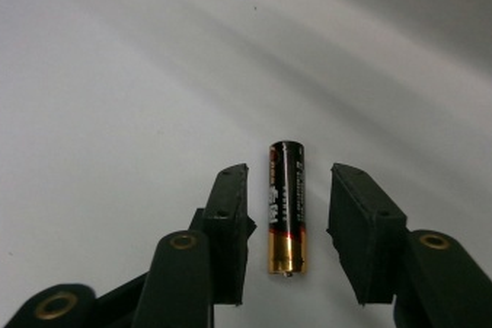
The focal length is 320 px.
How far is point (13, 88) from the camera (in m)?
0.158
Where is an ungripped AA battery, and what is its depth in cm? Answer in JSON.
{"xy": [287, 209], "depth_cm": 11.7}
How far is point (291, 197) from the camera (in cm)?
11.9
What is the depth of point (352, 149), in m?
0.133
